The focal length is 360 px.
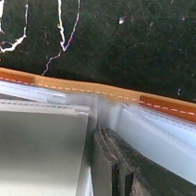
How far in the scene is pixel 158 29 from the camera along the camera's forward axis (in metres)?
0.128

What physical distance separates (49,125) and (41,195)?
0.033 meters

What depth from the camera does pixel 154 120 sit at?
0.135 metres

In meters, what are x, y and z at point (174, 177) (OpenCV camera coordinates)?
(0.019, 0.020, 0.096)

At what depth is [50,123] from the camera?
0.136 m

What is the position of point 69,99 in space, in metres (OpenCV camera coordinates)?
(-0.011, 0.001, 0.143)

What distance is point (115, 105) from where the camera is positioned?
0.140 meters

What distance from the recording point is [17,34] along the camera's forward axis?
0.149 meters

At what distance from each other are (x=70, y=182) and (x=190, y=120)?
0.052m

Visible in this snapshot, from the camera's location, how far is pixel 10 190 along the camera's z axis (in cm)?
14.5

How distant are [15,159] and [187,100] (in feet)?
0.223

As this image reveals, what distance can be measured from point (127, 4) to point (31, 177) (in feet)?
0.248

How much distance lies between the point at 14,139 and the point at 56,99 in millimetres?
23

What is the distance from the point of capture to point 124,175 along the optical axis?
0.313 feet

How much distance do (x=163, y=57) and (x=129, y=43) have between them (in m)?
0.013

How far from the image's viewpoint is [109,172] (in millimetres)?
109

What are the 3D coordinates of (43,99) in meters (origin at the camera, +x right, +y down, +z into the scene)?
(-0.022, 0.001, 0.146)

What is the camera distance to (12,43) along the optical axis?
15.2 centimetres
